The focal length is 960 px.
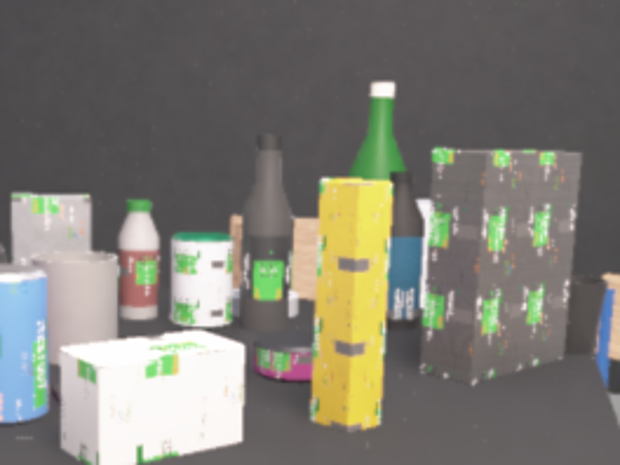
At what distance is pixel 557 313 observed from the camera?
103.8cm

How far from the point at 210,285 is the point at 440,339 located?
1.002ft

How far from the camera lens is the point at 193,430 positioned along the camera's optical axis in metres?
0.70

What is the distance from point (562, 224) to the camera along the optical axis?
1.02m

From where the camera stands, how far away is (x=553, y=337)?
1.04 m

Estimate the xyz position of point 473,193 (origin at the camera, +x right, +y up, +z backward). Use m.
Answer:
(0.154, 0.036, -0.920)

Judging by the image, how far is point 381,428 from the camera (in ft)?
2.56

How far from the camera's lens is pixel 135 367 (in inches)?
26.02

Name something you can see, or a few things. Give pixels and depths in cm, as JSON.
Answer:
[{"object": "box", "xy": [499, 261], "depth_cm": 94.3}, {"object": "bottle", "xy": [405, 254], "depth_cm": 116.9}, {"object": "can", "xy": [200, 280], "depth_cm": 112.4}]

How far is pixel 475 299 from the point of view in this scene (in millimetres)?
923

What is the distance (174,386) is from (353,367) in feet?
0.50

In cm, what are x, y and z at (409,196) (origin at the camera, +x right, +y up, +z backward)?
(12.1, 4.3, -117.9)

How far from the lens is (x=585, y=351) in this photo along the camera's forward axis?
1.09 meters
